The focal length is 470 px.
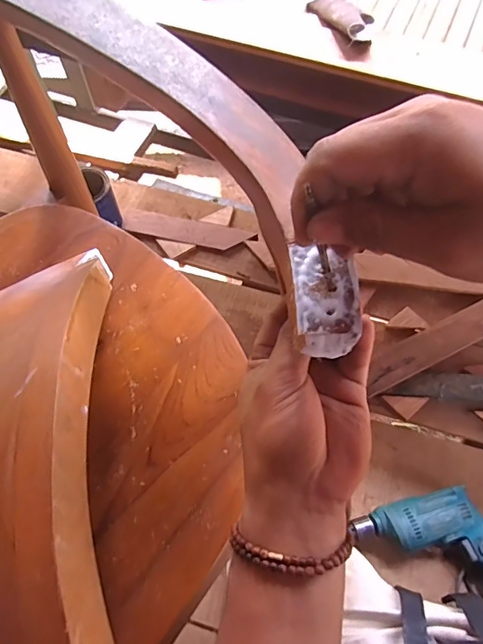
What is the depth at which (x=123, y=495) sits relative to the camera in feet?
1.270

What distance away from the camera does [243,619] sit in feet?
0.872

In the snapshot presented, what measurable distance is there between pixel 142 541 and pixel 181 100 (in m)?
0.327

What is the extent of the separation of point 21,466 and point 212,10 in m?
0.602

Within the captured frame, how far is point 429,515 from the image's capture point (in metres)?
0.726

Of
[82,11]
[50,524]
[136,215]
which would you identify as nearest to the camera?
[50,524]

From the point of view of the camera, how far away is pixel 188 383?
1.402 ft

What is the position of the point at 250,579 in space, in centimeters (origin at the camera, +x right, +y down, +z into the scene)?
(0.5, 14.6, 26.5)

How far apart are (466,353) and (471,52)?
1.795 ft

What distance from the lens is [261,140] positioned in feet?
0.921

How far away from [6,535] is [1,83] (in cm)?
134.8

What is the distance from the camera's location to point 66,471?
0.279 metres

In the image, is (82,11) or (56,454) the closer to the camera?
(56,454)

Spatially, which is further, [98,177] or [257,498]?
[98,177]

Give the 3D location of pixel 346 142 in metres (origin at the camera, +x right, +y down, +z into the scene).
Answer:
(0.042, -0.072, 0.188)

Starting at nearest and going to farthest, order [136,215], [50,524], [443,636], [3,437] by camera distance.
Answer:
[50,524]
[3,437]
[443,636]
[136,215]

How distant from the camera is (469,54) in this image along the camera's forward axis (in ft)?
1.909

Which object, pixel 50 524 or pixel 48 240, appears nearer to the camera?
pixel 50 524

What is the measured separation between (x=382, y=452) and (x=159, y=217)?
0.682 m

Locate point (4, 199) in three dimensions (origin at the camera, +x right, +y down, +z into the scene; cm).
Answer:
(-56.4, -29.2, 111.4)

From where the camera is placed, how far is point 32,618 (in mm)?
251

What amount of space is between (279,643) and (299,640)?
0.011 meters

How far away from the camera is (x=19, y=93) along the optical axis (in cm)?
42.8
